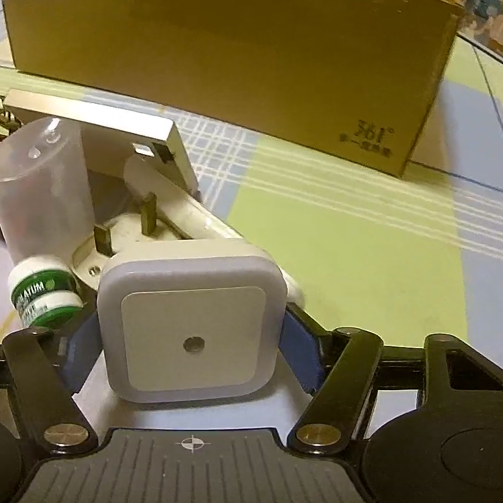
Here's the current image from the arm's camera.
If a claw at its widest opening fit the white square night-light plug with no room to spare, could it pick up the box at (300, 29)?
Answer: no
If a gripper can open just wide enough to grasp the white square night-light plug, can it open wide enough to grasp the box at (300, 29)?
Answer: no
